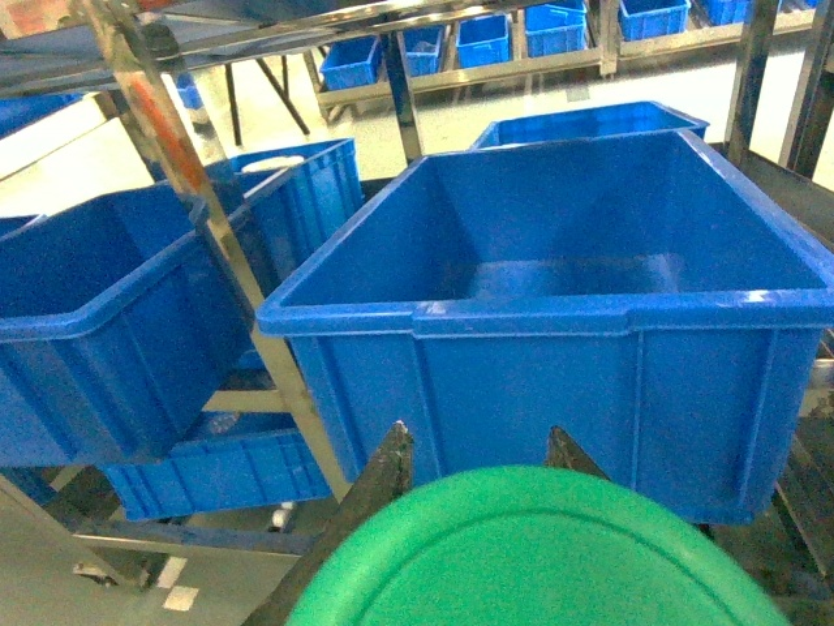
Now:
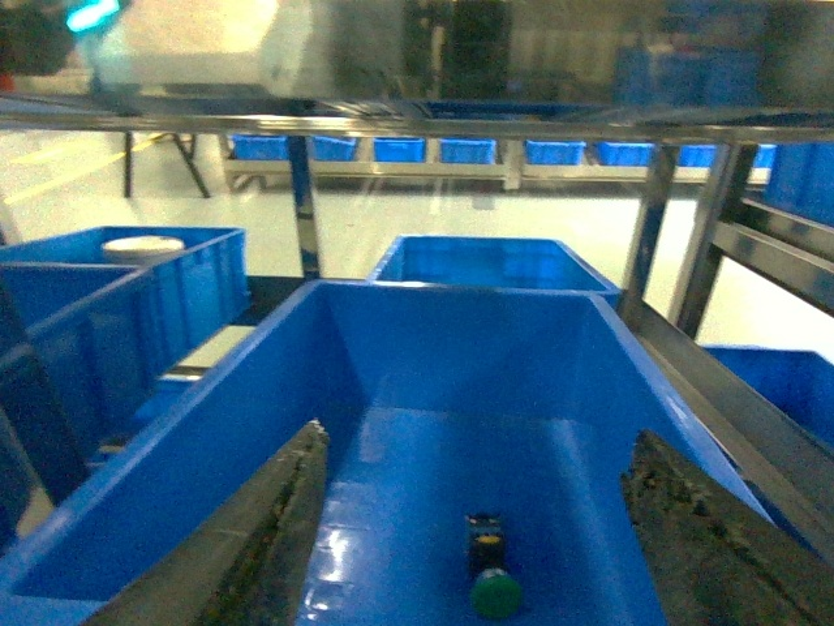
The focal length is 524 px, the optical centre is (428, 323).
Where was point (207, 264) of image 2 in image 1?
[328, 169]
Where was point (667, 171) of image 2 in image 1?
[771, 3]
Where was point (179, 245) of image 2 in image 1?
[301, 160]
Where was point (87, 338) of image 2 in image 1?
[257, 221]
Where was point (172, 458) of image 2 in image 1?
[345, 262]
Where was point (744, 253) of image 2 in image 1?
out of view
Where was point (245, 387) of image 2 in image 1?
[384, 227]
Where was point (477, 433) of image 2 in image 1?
[578, 272]
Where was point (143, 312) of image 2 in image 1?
[289, 205]
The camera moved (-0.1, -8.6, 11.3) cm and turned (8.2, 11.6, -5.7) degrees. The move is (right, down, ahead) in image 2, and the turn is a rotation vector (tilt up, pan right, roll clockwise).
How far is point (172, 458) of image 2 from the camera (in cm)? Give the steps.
Match in image 1: (345, 262)
Lens distortion: small
Corrected for the turn = (345, 262) rotated by (-8.2, -11.6, 5.7) degrees = (235, 322)
Shift in y = 322 - 458 = -136 px
Pixels from centre = 322 - 323 = -1 px
Depth = (focal length · move down - pixels from centre · move ahead) / shift = (524 · (-8.6) - (-1) · 11.3) / (-136) = (-4506.4 - (-11.3)) / (-136) = -4495.1 / (-136) = 33.1 cm
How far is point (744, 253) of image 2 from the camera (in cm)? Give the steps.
Match in image 1: out of view, so can't triangulate
Depth ≈ 83.9 cm
